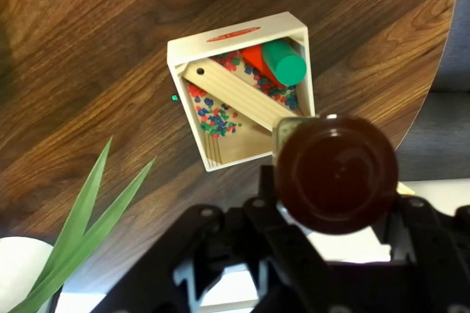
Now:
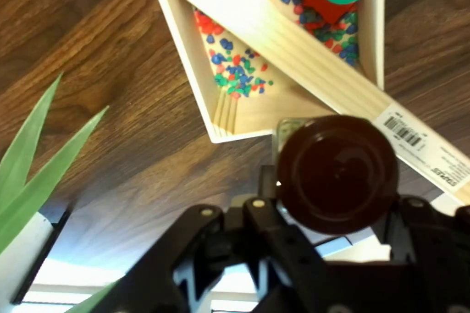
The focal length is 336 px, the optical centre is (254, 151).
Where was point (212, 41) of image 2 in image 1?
[199, 100]
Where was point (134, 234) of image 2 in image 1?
[127, 257]
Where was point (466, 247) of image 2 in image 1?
on the gripper
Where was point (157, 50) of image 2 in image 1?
[158, 109]
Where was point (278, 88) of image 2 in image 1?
[245, 128]
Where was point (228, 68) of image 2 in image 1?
[209, 117]
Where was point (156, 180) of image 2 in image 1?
[151, 206]
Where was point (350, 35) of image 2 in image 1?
[291, 90]
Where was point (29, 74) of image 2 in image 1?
[53, 134]
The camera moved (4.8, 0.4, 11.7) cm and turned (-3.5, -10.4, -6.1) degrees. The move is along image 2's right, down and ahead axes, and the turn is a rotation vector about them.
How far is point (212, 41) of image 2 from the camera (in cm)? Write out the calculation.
Match in image 1: (199, 100)
Lens distortion: small
Without the rotation = (199, 100) rotated by (3.5, 10.4, 6.1) degrees = (267, 77)
Disparity in x = 267 - 212 = 55 px
Pixels from centre = 267 - 254 = 13 px
Depth = (focal length * move right - pixels from centre * move ahead) / disparity = (336 * 4.8 - 13 * 11.7) / 55 = (1612.8 - 152.1) / 55 = 1460.7 / 55 = 26.6 cm
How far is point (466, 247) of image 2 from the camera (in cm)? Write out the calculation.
Match in image 1: it moves with the camera, so can't triangulate
Depth by eye ~ 11.5 cm
